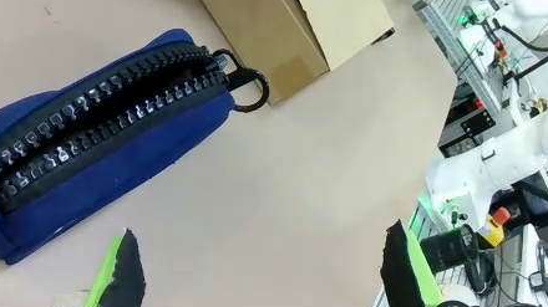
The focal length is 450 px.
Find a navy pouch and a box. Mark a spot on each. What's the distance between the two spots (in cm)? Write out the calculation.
Navy pouch: at (54, 155), depth ≈ 22.6 cm
Box: at (295, 21), depth ≈ 44.1 cm
Offset across the image ≈ 19.2 cm
Depth offset = 44.1 − 22.6 = 21.5 cm
Distance = √(offset across the image² + depth offset²) = √(19.2² + 21.5²) = 28.8 cm
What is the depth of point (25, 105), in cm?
23.7
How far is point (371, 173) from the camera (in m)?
0.570
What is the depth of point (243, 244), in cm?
38.6
